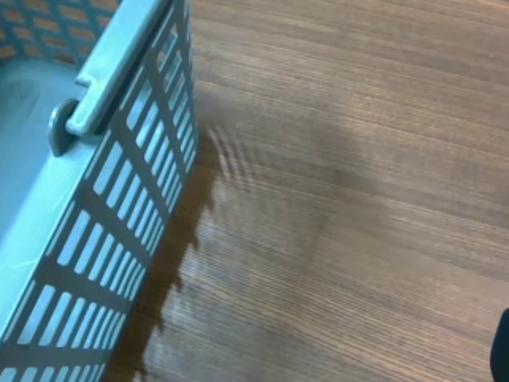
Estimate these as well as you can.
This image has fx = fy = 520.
what sideways move puts the gripper in line with the grey basket located at column 126, row 45 in cm? No need to be exact.
left by 4
What advance is still needed to bring the fingertips level with the grey basket located at column 126, row 45 in cm? No need to be exact. Leave out the unit.
12
